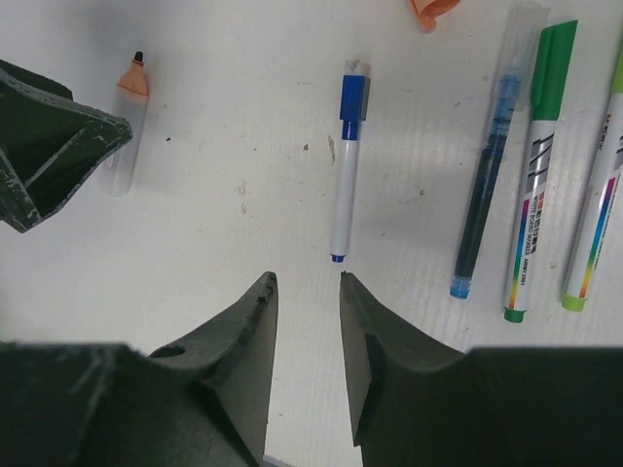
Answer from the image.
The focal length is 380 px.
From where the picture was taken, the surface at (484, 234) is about 7.7in away.
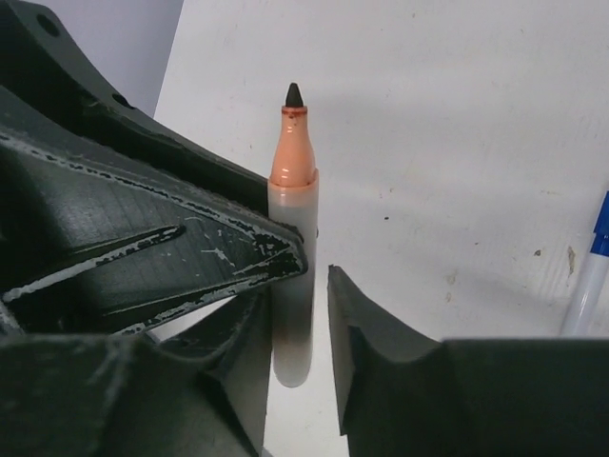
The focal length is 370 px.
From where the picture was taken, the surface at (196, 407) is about 2.1in away.
